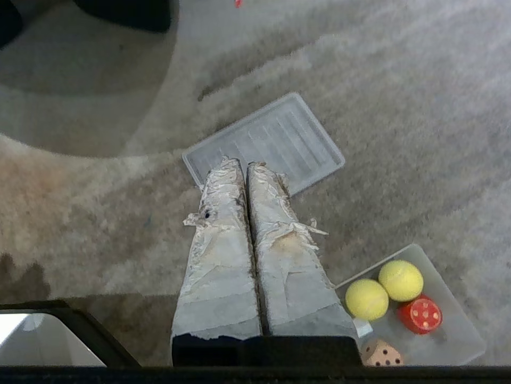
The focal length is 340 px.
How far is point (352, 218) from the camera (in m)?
0.651
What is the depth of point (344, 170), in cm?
67.7
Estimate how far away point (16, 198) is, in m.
0.721
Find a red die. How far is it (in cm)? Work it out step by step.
Pixel: (419, 315)
Edge pixels: (404, 324), (438, 306)
Size in the image = sqrt((438 - 404)**2 + (324 - 306)**2) = 38 px
Actual size ~ 6.0 cm
Depth = focal length * actual size / size in the image = 340 * 6.0 / 38 = 53.7 cm
